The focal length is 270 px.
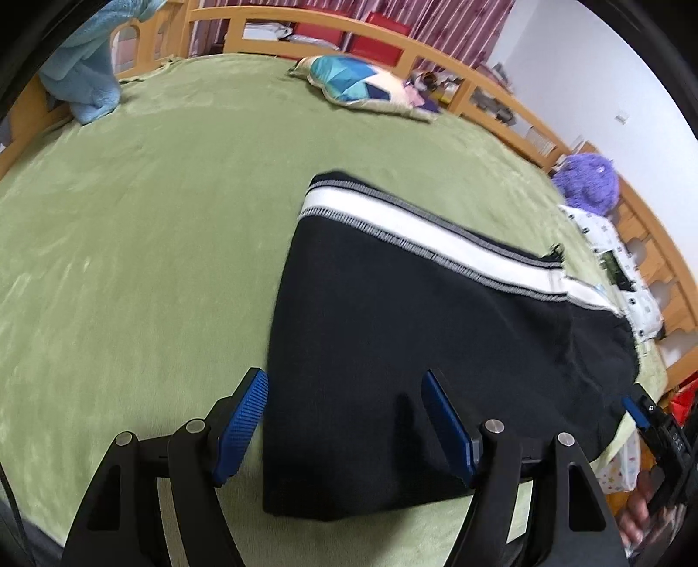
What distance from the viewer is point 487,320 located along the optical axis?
0.644 feet

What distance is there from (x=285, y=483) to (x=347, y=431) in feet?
0.135

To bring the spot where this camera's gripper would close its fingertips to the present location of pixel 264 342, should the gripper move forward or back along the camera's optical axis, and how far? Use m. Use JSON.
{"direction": "forward", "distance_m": 0.029}

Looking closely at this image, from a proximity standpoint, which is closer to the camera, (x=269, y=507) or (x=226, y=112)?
(x=269, y=507)

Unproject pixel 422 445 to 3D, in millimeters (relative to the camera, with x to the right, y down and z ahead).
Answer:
(42, 76, 126)

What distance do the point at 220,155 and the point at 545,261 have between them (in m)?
0.396

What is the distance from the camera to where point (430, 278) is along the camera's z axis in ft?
0.646

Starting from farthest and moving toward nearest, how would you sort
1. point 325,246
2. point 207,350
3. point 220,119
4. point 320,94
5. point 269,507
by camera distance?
point 320,94, point 220,119, point 325,246, point 207,350, point 269,507

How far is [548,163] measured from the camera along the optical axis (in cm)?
100.0

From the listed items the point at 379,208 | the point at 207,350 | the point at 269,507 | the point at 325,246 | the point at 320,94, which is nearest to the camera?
the point at 269,507

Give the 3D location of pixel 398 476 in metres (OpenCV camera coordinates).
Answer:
(0.027, 0.086, 0.113)

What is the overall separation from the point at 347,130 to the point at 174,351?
43.6cm

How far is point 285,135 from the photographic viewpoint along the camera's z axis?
32.4cm

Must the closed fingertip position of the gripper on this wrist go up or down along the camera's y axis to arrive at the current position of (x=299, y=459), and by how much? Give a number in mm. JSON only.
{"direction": "down", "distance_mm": 39}

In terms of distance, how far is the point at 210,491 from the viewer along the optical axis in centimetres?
4.8

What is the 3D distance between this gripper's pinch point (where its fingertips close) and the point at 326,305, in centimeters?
4.5

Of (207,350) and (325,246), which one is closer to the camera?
(207,350)

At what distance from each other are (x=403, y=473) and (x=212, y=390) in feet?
0.369

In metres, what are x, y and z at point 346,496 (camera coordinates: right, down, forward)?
(0.001, 0.090, 0.103)

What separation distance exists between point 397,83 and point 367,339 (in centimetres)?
68.7

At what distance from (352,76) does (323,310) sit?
588 millimetres

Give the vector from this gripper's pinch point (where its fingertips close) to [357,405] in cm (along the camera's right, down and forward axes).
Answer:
(0.7, 1.8, 0.0)

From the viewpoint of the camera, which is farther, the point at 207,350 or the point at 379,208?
the point at 379,208

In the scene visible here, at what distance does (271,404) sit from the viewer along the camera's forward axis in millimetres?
127

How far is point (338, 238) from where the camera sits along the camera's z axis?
19.0cm

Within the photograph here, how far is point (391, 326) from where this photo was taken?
0.166 metres

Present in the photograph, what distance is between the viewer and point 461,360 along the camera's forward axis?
0.172 meters
